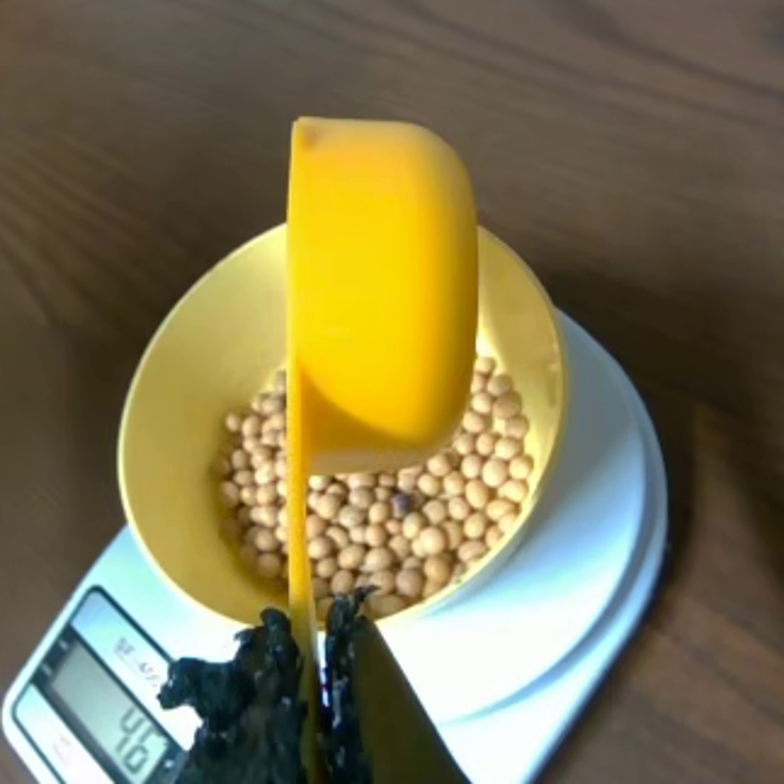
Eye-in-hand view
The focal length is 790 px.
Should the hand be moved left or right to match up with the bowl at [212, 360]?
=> left
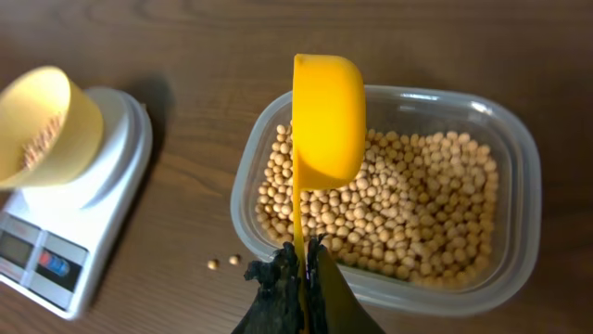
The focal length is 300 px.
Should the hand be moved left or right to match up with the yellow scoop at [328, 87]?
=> right
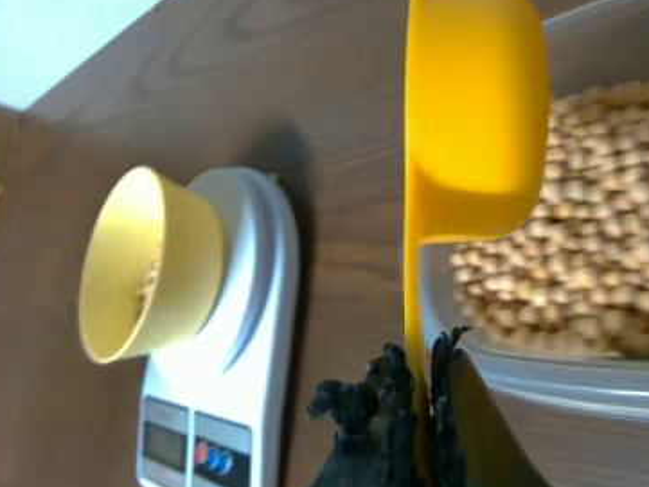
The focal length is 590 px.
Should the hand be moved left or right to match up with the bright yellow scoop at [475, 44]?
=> right
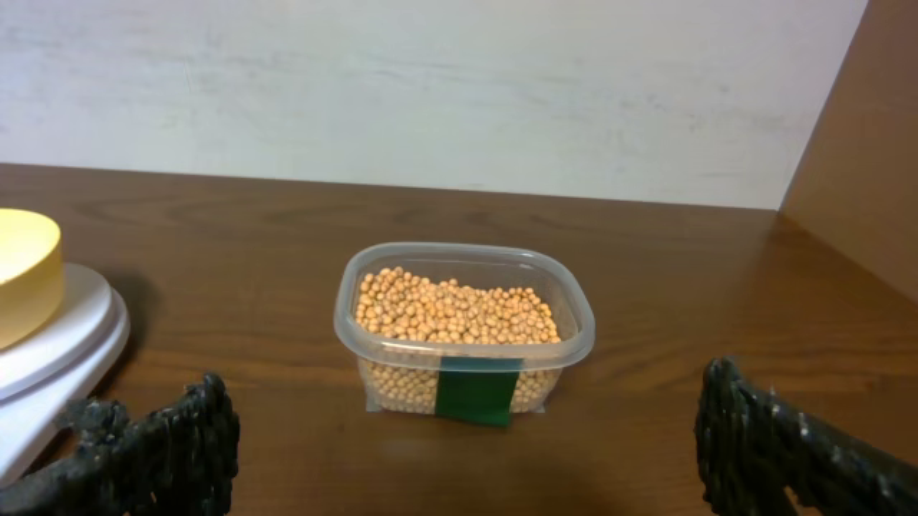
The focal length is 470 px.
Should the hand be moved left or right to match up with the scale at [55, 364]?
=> left
